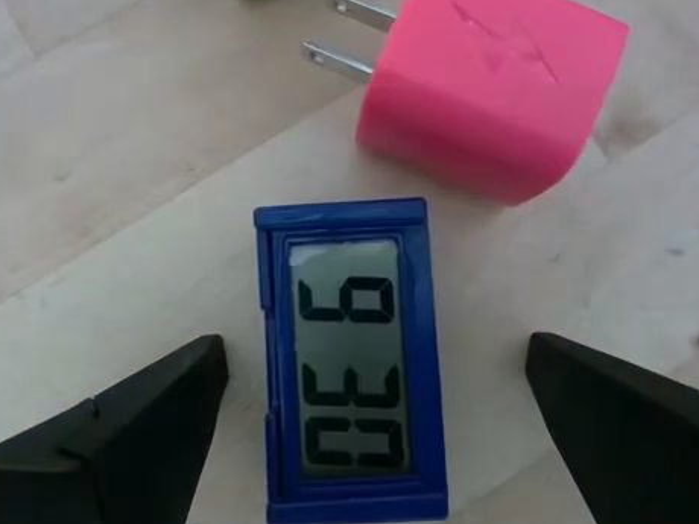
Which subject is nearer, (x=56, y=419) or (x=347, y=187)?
(x=56, y=419)

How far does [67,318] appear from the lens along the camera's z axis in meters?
0.122

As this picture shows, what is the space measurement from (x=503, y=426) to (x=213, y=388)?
0.070 m

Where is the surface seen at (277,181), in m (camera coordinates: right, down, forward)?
(-0.019, -0.021, 0.126)

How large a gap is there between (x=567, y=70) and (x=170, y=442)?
3.83 inches

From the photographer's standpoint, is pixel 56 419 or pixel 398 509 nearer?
pixel 56 419

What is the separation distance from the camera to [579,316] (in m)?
0.123

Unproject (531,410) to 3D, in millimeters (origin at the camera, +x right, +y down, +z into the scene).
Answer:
(44, 36, 121)

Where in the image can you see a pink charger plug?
(491, 79)

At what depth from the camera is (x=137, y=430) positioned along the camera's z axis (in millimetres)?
68

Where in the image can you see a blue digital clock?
(354,359)

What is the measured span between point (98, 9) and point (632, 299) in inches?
6.26

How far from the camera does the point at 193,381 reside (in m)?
0.087

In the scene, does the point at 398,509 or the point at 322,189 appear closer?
the point at 398,509

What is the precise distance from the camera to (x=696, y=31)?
0.421 ft

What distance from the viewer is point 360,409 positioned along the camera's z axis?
92 millimetres

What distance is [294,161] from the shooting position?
0.415 feet

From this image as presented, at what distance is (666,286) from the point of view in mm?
124
